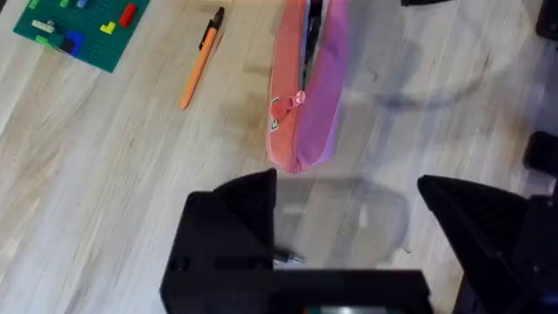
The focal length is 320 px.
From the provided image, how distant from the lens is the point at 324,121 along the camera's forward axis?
13.61 inches

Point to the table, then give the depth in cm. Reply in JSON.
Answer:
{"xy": [104, 192], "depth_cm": 40.2}

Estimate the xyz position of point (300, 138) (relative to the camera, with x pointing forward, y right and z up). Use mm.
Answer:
(320, 24, 22)

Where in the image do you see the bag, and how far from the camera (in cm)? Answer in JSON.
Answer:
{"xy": [304, 96], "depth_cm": 31.0}

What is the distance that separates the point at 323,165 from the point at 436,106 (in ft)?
0.523

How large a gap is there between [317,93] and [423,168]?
0.170 meters

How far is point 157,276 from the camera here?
38.1 centimetres

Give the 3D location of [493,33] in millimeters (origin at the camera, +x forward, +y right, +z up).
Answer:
(410, 280, 164)

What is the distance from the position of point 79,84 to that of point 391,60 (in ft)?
1.360

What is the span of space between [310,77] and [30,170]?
379mm

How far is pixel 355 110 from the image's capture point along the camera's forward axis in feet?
1.318

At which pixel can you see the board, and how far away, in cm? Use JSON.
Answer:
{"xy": [83, 31], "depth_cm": 43.4}

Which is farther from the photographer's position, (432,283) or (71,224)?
(71,224)

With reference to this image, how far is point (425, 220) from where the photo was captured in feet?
1.233

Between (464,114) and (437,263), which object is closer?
(437,263)

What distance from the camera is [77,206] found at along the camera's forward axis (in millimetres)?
401

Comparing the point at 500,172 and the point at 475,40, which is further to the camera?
the point at 475,40

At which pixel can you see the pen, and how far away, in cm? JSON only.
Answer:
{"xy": [200, 59], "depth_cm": 41.6}

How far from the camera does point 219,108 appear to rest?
0.411 meters

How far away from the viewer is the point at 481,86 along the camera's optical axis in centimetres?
39.9

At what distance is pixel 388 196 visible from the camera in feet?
1.255
